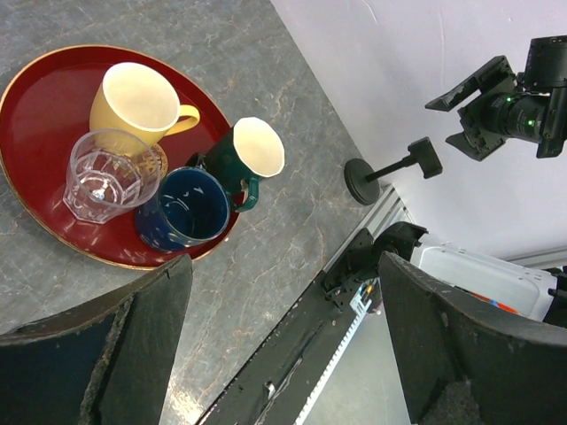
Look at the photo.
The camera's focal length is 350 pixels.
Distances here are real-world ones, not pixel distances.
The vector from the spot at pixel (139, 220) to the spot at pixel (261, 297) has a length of 21.3 centimetres.
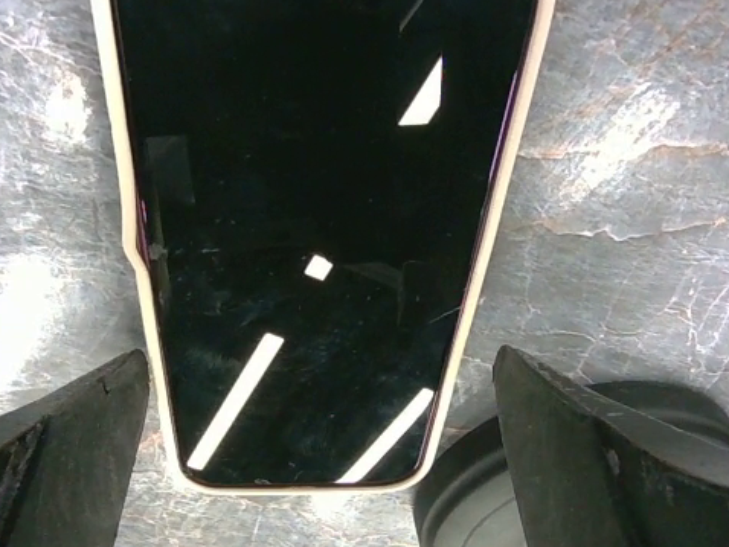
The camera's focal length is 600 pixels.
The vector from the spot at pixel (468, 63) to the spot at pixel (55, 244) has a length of 9.5 centimetres.
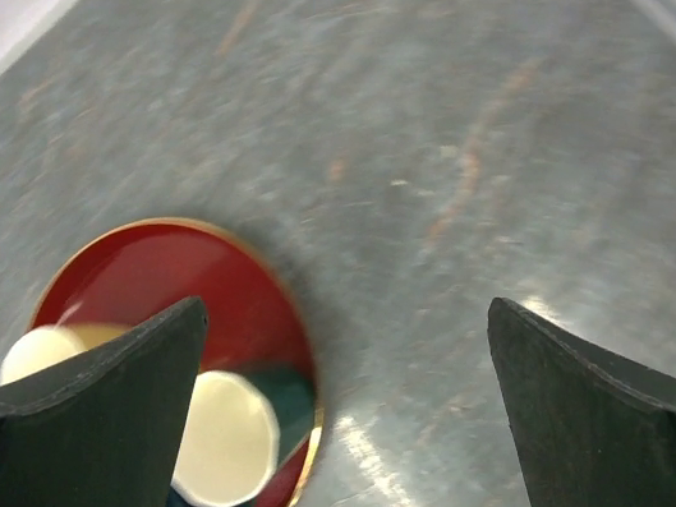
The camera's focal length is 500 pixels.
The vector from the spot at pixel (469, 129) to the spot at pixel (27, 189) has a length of 45.1 centimetres.
